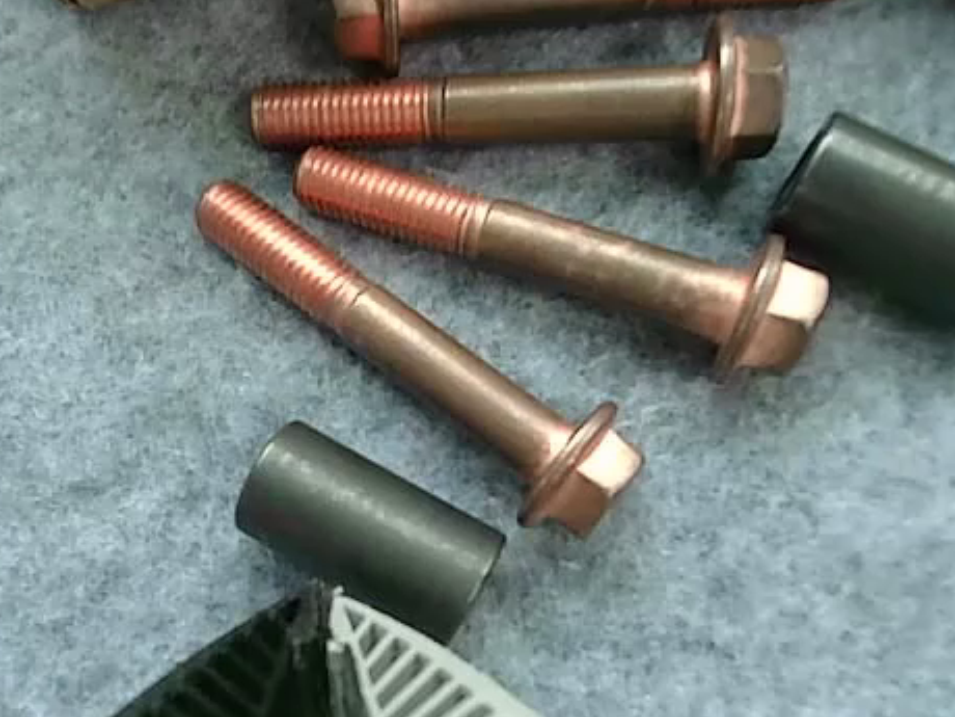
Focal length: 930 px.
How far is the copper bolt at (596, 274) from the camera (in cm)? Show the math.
True span ~ 6.3 cm
Endpoints: (376, 232), (818, 318)
Span in the image = sqrt((818 - 376)**2 + (318 - 232)**2) = 450 px
Depth = focal length * true span / span in the image = 930 * 6.3 / 450 = 13.0 cm
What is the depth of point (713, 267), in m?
0.13
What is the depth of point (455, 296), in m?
0.14
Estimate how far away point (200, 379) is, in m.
0.14
